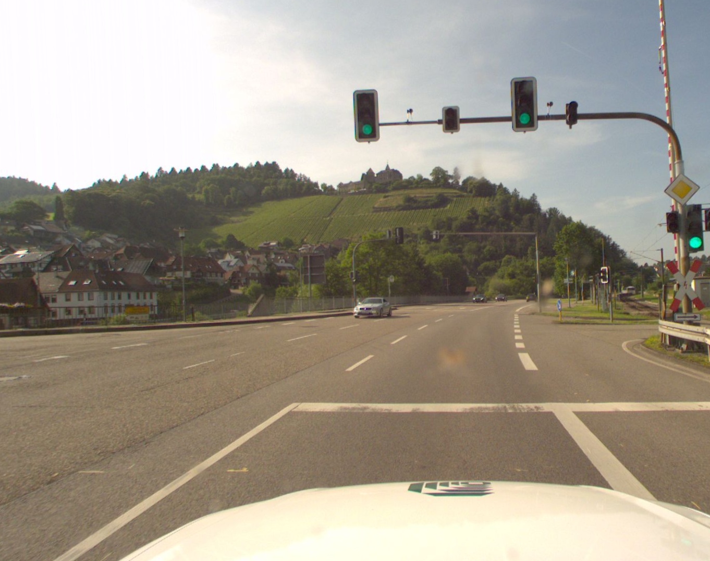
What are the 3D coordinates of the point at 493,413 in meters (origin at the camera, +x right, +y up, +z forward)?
(1.80, -1.68, 6.22)

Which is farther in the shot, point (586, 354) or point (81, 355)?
point (81, 355)

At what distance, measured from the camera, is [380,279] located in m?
80.2

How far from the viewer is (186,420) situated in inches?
257

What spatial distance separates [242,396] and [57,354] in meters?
8.49

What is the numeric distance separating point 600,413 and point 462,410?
5.82ft

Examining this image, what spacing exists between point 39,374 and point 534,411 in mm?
9244

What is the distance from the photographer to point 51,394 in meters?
8.64

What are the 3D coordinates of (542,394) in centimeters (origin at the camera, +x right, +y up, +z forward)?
(284, -169, 720)

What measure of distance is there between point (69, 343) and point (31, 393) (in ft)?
31.5

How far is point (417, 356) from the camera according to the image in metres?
12.3

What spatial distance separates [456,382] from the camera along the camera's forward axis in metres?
8.53

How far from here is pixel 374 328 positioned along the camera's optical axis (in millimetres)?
23084

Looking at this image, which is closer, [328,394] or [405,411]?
[405,411]

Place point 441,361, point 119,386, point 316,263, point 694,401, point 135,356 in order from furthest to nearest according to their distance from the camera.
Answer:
point 316,263 > point 135,356 > point 441,361 > point 119,386 > point 694,401

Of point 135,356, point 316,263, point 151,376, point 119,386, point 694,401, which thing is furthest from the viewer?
point 316,263

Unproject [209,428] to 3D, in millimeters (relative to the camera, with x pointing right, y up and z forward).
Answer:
(-1596, -1676, 6145)

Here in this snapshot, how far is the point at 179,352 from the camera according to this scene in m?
14.0

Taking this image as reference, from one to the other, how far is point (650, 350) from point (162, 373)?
36.9ft

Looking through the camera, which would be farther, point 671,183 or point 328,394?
point 671,183

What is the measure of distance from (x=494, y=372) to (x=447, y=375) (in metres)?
1.00

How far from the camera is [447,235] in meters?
37.8

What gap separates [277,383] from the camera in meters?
8.98
